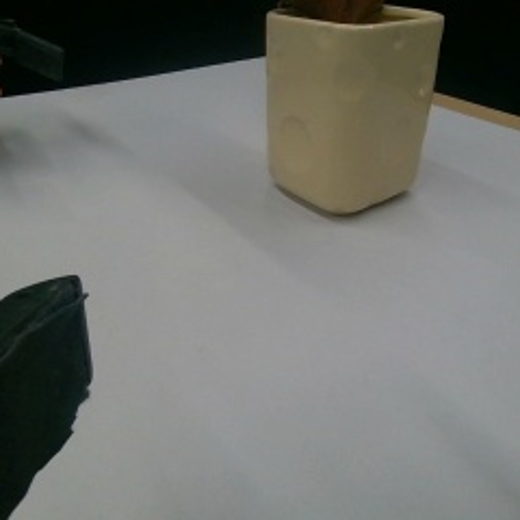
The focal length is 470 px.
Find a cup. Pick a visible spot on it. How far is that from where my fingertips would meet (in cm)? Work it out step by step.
Where the fingertips would meet: at (313, 296), depth ≈ 11.2 cm
Cup: at (352, 107), depth ≈ 24.6 cm
Ahead = object depth - fingertip depth = 24.6 - 11.2 = 13.4 cm
Right of the fingertips ≈ 3.1 cm
Down from the fingertips ≈ -8.9 cm
Straight-line distance = sqrt(ahead^2 + right^2 + down^2) = sqrt(13.4^2 + 3.1^2 + (-8.9)^2) = 16.4 cm
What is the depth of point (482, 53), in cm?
148.4
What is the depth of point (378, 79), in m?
0.24
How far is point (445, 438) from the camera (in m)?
0.16
